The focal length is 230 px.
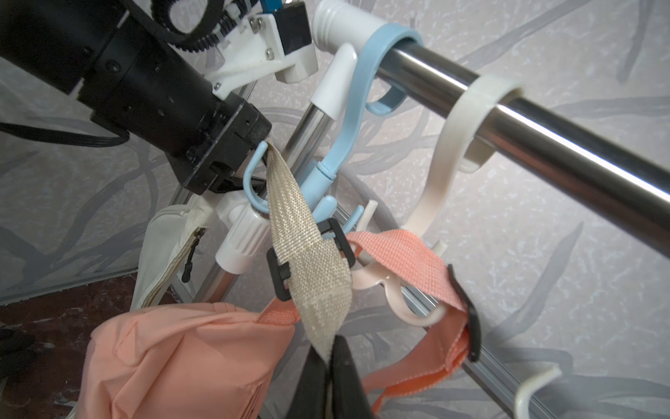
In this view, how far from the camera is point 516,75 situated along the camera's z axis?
32.0cm

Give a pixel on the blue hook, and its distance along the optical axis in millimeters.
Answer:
[348, 145], 136 millimeters

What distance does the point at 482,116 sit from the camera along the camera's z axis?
0.098m

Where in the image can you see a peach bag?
[180,354]

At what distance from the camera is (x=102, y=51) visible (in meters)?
0.116

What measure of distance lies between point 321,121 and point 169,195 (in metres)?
0.519

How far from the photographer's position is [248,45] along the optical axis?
16.4 centimetres

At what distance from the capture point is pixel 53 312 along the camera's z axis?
385mm

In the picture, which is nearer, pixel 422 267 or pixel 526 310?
pixel 422 267

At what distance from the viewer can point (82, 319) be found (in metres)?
0.401

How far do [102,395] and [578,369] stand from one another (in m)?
0.492

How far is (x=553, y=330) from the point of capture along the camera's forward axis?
1.028 feet

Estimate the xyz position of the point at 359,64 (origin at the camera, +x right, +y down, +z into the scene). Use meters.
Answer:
(0.017, -0.072, 0.123)

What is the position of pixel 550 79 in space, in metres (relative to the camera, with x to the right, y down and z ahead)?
(0.292, -0.160, 0.306)

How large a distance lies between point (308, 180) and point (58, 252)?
57.3 centimetres

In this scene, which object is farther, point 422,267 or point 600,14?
point 600,14

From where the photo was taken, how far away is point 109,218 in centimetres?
46.5

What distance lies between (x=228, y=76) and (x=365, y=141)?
276 millimetres

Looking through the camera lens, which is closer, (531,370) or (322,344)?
(322,344)
